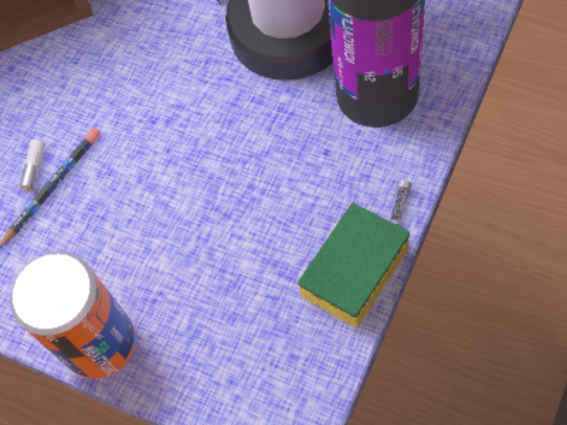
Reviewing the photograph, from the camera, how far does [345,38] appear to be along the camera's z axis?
0.696m

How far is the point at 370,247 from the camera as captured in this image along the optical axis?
0.707 m

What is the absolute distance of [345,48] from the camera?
708 millimetres

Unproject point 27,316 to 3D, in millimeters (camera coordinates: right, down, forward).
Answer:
(-185, 75, 611)

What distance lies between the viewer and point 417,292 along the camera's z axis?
5.574 feet

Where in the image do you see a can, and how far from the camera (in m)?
[73, 315], 0.608 m

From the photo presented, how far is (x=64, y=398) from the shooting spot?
1.673 m

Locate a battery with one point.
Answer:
(31, 165)

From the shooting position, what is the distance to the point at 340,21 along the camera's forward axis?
0.681 m

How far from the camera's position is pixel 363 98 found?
2.483 feet

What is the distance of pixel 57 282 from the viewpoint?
2.037 feet

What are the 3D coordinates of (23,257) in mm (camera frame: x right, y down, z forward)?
(-237, 41, 772)
